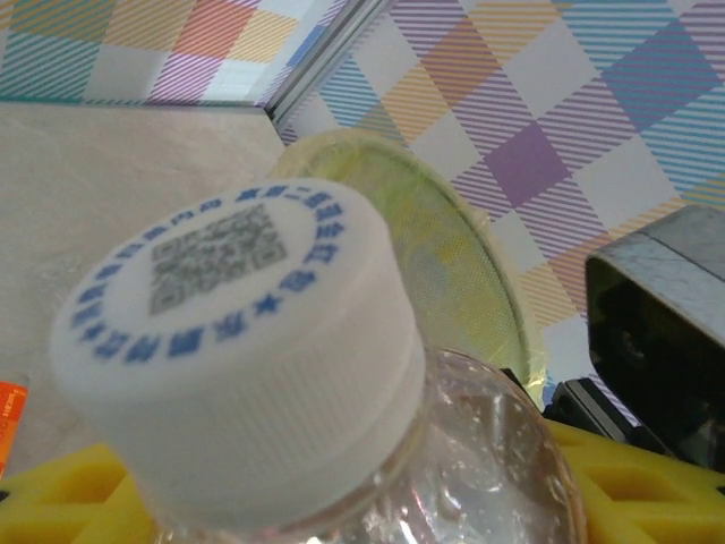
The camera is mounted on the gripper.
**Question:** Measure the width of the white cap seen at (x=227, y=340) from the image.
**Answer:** Approximately 3.9cm.

